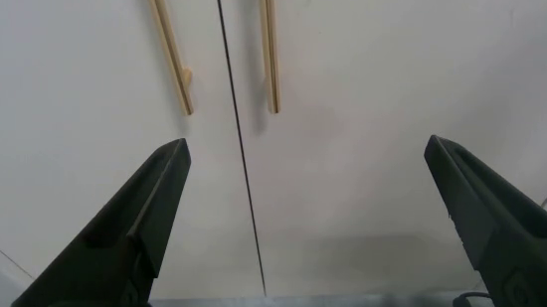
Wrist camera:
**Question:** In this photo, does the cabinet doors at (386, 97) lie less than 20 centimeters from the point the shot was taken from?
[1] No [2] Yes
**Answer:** 1

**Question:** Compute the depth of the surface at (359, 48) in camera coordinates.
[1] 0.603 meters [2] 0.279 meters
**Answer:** 2

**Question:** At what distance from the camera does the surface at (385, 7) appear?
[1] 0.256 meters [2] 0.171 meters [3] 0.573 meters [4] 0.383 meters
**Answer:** 1

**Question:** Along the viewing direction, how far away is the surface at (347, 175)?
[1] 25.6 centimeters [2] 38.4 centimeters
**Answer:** 2

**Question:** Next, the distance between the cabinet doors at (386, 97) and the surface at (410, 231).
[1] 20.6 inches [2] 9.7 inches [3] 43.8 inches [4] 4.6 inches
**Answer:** 2

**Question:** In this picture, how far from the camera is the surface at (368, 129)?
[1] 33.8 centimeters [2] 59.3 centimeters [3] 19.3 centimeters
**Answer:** 1

